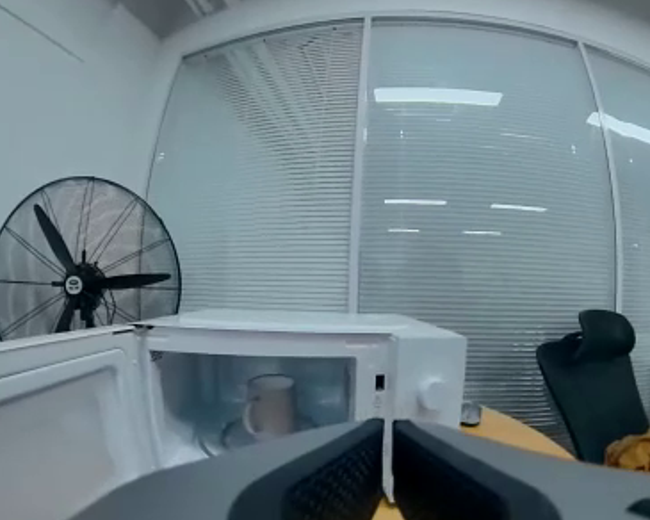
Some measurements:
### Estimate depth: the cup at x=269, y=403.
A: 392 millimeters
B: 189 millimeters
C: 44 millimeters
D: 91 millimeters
A

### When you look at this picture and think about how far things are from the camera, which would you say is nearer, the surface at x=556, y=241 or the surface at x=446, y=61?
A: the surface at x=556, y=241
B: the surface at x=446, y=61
A

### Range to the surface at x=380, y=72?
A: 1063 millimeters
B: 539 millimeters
A

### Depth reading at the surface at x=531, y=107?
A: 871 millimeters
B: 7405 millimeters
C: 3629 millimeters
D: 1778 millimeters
A

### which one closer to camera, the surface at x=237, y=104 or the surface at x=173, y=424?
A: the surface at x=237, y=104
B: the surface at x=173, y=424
B

